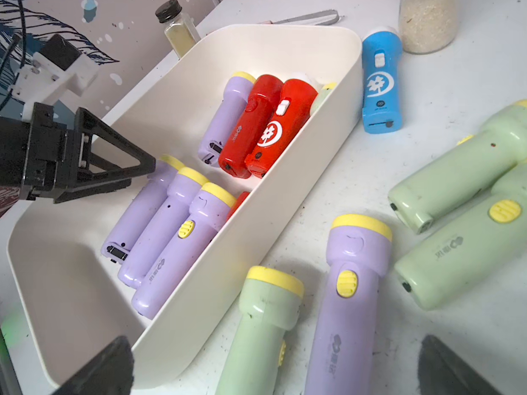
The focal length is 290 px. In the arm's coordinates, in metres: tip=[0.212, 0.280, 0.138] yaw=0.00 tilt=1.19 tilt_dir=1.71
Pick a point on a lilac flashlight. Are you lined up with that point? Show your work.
Lilac flashlight: at (358, 249)
Going straight down, the gripper lands at: (330, 390)
Gap right in the picture ~ 0.030 m
Gap up in the picture ~ 0.073 m
Picture right, in the arm's axes = (cos(yaw), sin(yaw)) = (cos(0.00), sin(0.00)) = (1.000, 0.000)
Picture up, in the arm's axes = (-sin(yaw), cos(yaw)) = (0.000, 1.000)
Move = gap right * picture right + gap up * picture up = 0.030 * (1.000, 0.000) + 0.073 * (0.000, 1.000) = (0.030, 0.073) m
Goal = tip + move = (0.212, 0.280) + (0.030, 0.073) = (0.242, 0.353) m
Length of the move = sqrt(0.030**2 + 0.073**2) = 0.079 m
Lined up (within 0.02 m)? 0.079 >= 0.02, so no
